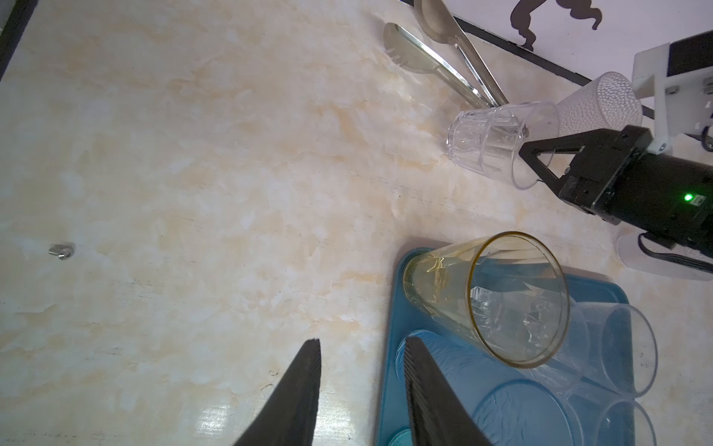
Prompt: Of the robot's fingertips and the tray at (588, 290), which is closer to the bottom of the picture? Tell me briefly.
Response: The robot's fingertips are nearer the bottom of the picture than the tray at (588, 290).

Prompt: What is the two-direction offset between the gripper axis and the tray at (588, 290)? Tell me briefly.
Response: It's 33.1 cm to the right and 16.8 cm down.

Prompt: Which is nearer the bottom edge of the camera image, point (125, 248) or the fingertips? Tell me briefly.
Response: The fingertips are closer to the bottom edge than point (125, 248).

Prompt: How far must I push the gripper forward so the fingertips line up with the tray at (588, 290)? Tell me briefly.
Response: Approximately 21.2 cm.

